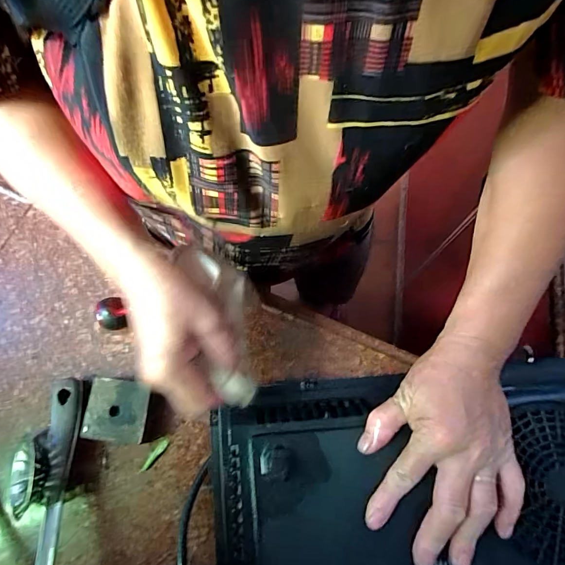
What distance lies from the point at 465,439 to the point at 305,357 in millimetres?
174

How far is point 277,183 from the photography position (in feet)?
0.810

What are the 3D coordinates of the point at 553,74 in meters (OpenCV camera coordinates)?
(0.159, -0.120, 0.245)

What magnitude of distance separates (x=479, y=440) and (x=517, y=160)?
19.6cm

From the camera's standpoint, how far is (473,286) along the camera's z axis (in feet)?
0.939

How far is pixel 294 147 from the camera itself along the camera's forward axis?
0.228 m

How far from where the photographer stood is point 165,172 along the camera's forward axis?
0.238 meters

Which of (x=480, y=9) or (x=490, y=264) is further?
(x=490, y=264)

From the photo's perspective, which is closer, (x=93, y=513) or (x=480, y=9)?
(x=480, y=9)

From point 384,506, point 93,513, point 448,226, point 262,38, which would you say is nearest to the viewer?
point 262,38

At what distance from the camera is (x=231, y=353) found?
0.881ft

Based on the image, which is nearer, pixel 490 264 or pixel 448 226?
pixel 490 264

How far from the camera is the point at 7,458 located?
0.332 meters

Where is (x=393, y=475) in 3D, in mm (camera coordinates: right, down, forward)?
(81, 143, 257)

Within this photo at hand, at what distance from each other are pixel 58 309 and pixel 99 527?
23.1 centimetres

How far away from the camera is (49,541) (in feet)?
0.916

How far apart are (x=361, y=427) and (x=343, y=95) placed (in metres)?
0.226

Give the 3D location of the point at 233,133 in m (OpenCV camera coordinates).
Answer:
(-0.029, -0.083, 0.222)

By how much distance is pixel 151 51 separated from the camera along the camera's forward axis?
184mm

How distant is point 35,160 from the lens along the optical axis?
0.900 feet

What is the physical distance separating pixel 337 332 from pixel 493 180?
19.2cm

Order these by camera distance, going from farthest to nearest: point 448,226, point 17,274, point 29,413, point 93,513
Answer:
1. point 448,226
2. point 17,274
3. point 29,413
4. point 93,513

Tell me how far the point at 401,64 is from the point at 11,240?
0.447 meters
